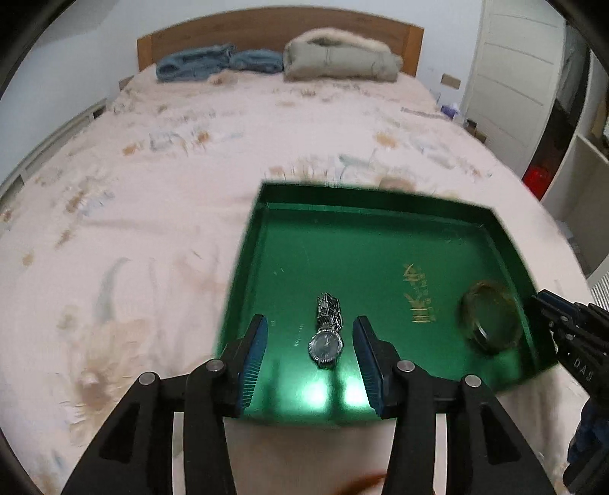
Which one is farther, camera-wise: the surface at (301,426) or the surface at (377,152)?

the surface at (377,152)

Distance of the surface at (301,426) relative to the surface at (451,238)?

24.7 cm

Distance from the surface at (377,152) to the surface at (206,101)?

63.4 cm

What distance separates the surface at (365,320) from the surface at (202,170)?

30.7 cm

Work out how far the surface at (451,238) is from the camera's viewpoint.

24.0 cm

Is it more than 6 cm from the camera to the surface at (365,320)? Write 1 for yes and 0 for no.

1

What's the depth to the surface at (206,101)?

60.7 cm

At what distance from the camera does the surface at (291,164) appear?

31.1 cm

